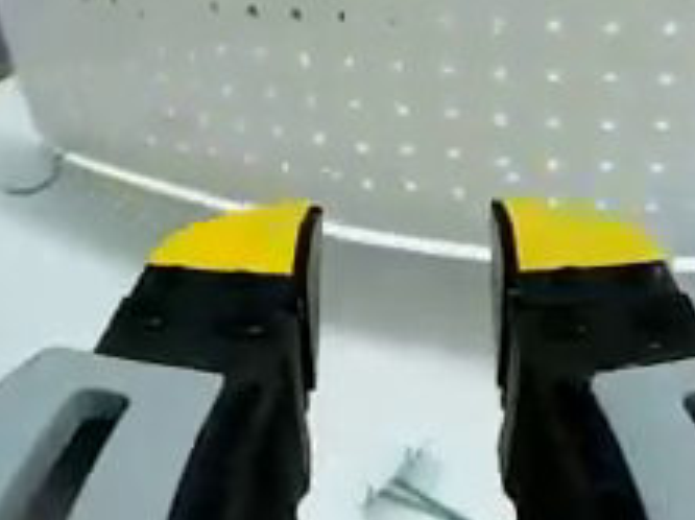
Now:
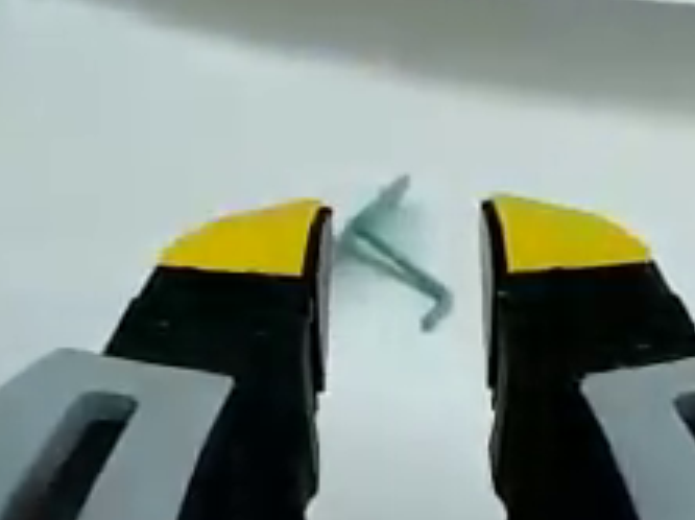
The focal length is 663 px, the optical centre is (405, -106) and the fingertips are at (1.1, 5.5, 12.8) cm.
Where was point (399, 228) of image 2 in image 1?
[423, 478]
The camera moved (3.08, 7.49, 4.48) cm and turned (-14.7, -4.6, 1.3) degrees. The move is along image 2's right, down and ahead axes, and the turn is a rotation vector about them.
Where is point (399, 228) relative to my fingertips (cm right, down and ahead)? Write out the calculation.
In image 1: (423, 478)
Lens distortion: too large to triangulate
Depth by eye ≈ 20.5 cm
Right of the camera ≈ -0.2 cm
Down from the camera ≈ 11.3 cm
From the fingertips = (right, down, depth) - fingertips = (-0.2, 11.3, 20.5) - (1.1, 5.5, 12.8) = (-1.3, 5.8, 7.7) cm
Would closing now pinch that exact spot? no
